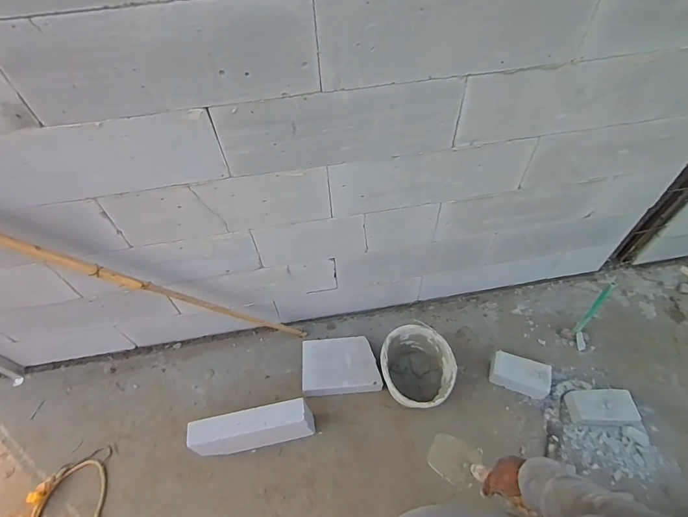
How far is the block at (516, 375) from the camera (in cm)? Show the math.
Opposite edges: (490, 366), (551, 384)
Real size ≈ 24.3 cm
Apparent size = √((551 - 490)² + (384 - 366)²) = 64 px
Focal length ≈ 370 px
Depth = focal length · real size / apparent size = 370 · 24.3 / 64 = 140.5 cm
